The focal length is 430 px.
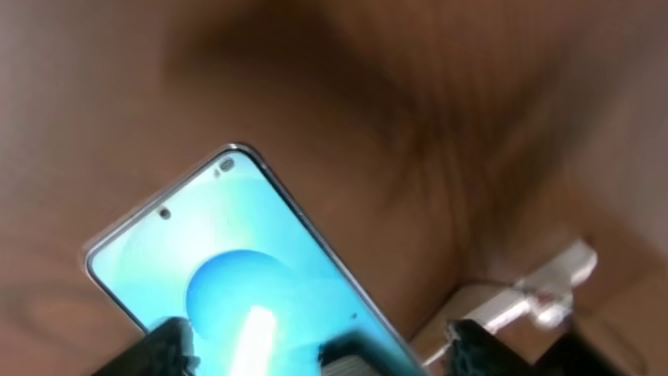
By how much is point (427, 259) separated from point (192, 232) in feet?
1.03

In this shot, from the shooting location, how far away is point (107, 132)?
19.0 cm

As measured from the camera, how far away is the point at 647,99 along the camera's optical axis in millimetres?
381

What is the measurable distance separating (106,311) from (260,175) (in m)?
0.21

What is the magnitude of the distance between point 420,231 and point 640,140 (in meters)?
0.25

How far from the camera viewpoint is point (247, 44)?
19.0 cm

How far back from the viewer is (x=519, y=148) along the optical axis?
0.35 m

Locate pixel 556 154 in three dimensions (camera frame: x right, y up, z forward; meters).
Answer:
(0.192, 0.029, 0.381)

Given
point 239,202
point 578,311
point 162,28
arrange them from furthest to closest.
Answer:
point 578,311, point 162,28, point 239,202

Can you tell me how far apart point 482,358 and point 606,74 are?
12.84 inches

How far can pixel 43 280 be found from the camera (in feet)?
0.77

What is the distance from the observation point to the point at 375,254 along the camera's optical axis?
36.9 centimetres

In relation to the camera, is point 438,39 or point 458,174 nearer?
point 438,39

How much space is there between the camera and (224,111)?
0.21 meters

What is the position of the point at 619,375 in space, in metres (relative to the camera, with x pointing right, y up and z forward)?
(0.108, -0.071, 0.166)

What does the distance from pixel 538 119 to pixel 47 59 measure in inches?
12.32

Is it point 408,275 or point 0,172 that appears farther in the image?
point 408,275

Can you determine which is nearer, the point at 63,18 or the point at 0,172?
the point at 63,18

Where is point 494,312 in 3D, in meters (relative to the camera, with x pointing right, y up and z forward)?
(0.208, -0.162, 0.570)

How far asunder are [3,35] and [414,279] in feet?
1.24

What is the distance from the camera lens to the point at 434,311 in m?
0.53

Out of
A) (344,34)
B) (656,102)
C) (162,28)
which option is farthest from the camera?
(656,102)

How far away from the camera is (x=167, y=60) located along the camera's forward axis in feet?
0.59
